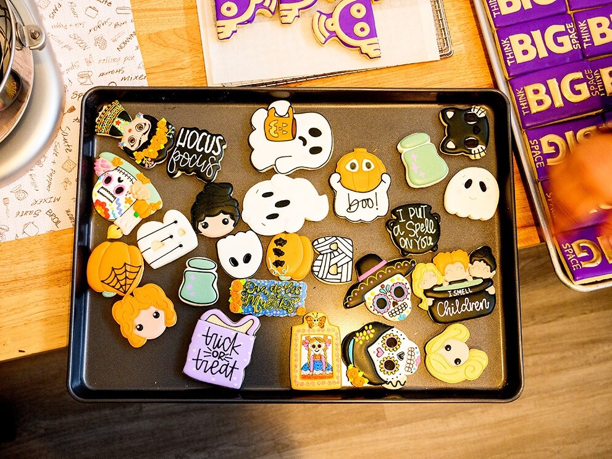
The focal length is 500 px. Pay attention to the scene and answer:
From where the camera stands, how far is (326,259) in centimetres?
74

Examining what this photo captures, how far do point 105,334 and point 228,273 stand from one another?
0.65 ft

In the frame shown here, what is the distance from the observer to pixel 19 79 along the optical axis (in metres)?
0.67

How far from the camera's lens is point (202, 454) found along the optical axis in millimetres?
1295

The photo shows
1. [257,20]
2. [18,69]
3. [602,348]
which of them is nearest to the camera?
[18,69]

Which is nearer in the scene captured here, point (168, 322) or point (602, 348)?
point (168, 322)

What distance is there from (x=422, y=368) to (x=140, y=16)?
698 mm

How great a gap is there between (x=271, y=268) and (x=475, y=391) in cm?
35

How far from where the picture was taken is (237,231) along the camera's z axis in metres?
0.75

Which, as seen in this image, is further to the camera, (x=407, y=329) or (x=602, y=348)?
(x=602, y=348)

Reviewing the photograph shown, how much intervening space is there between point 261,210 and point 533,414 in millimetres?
1016

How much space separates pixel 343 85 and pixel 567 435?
112 cm

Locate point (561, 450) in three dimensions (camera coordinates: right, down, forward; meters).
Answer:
(0.67, 0.58, 1.33)

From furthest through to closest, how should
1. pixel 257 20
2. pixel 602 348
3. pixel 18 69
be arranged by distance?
pixel 602 348 → pixel 257 20 → pixel 18 69

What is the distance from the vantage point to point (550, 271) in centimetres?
136

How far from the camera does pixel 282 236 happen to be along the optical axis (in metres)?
0.74

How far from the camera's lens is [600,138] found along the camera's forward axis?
0.66 metres

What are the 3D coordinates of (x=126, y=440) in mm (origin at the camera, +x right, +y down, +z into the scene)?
(-464, 545, 1287)

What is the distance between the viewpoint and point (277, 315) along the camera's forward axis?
734 mm

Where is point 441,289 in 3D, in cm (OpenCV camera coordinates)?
(20, 9, 74)

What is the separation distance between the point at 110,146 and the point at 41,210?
0.14 meters

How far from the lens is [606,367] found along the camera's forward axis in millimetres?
1342
